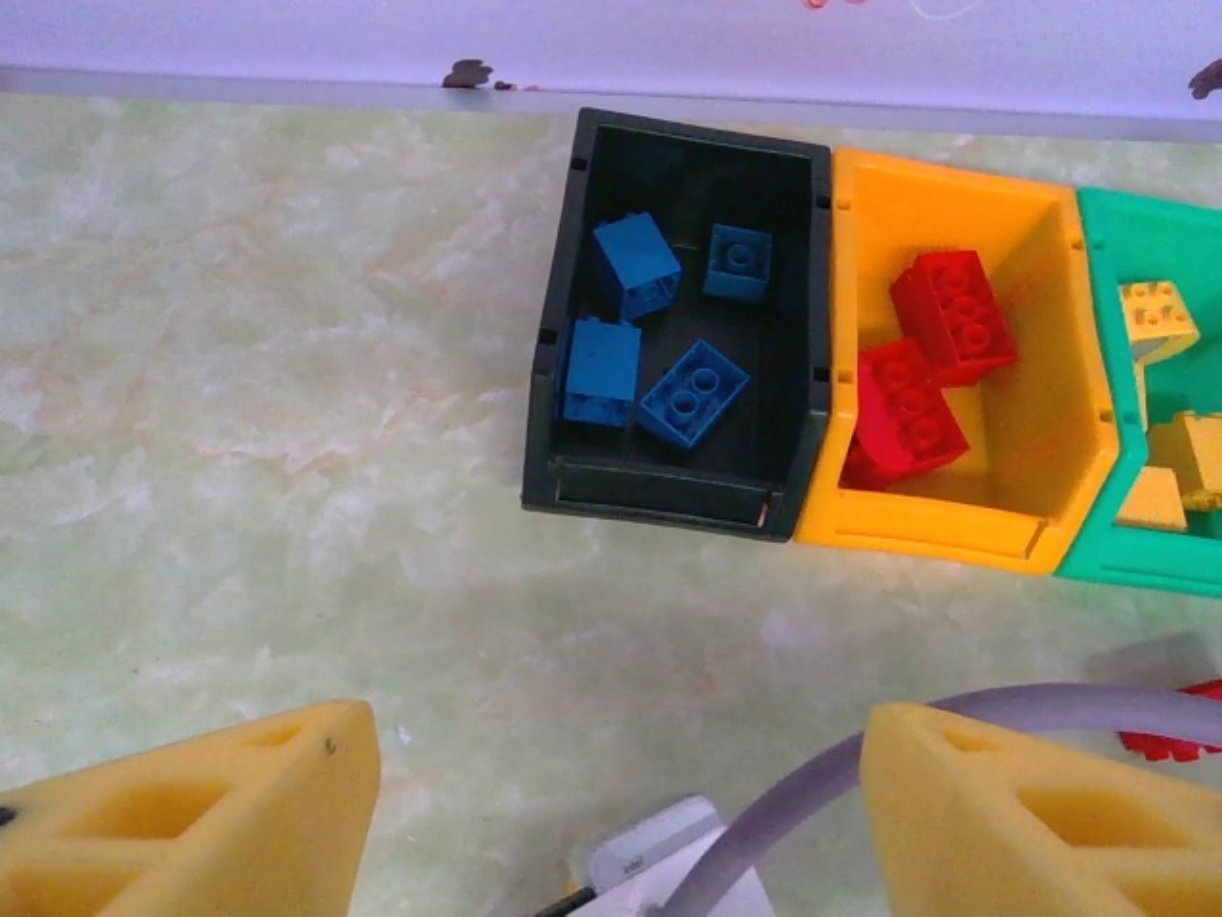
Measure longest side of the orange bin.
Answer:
7.2 inches
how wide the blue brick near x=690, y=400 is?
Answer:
1.3 inches
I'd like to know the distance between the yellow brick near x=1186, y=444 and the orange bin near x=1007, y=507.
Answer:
3.8 inches
